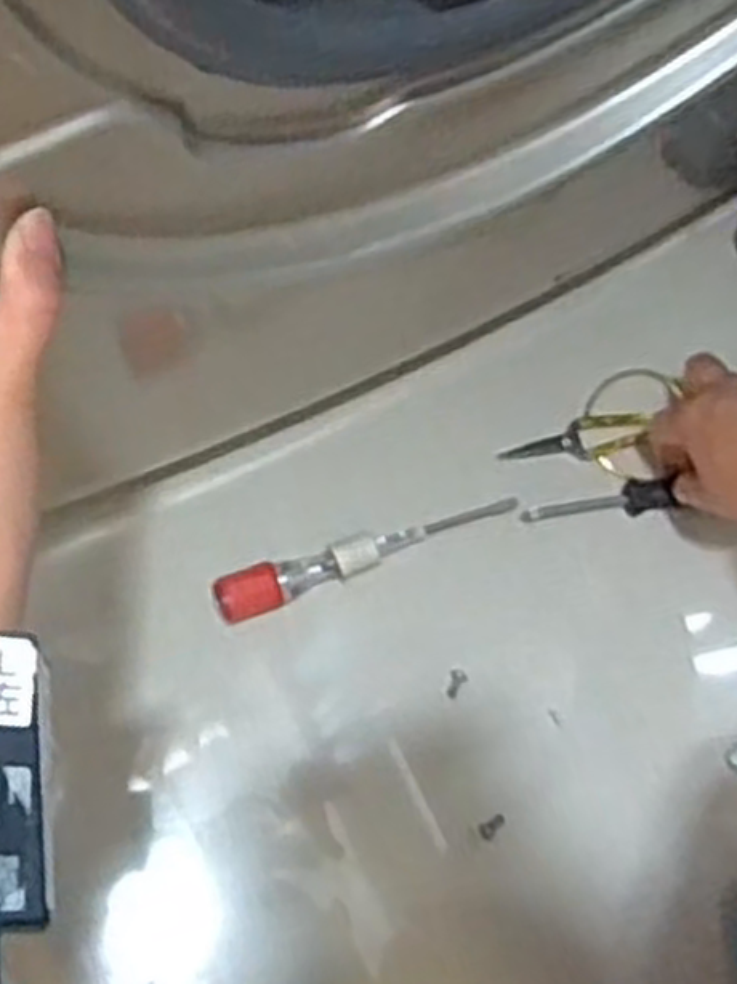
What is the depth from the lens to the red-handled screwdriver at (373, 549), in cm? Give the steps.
Edges: (215, 606), (513, 497)
Actual span parallel to the image plane ≈ 17.5 cm
Span in the image = √((513 − 215)² + (606 − 497)²) = 317 px
Focal length ≈ 1230 px
Distance from the camera = focal length × actual span / span in the image = 1230 × 17.5 / 317 = 67.9 cm
